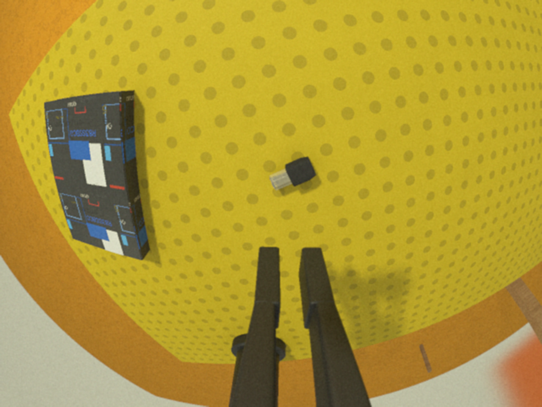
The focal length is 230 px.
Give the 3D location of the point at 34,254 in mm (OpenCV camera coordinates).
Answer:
(-2399, 519, 1364)

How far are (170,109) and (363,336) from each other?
0.406 m

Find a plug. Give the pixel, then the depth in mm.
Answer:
(293,174), 174 mm

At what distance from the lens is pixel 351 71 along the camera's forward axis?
146 mm

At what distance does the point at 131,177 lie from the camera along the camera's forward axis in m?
0.185

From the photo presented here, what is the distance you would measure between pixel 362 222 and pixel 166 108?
20.5cm

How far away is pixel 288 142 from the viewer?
0.176 metres

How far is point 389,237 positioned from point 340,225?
0.193ft

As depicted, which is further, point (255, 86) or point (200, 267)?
point (200, 267)

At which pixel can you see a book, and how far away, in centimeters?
[98, 170], 17.2 centimeters

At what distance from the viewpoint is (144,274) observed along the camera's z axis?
0.263m

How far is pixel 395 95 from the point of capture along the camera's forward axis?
0.494ft

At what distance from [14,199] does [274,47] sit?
7.887 feet

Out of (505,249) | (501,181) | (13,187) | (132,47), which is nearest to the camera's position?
(132,47)

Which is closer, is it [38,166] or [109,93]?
[109,93]

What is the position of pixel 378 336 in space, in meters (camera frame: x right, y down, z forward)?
(0.183, 0.226, 0.313)

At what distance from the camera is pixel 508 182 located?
17.2cm

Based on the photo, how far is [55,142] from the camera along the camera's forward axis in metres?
0.158

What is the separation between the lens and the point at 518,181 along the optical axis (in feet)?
0.553
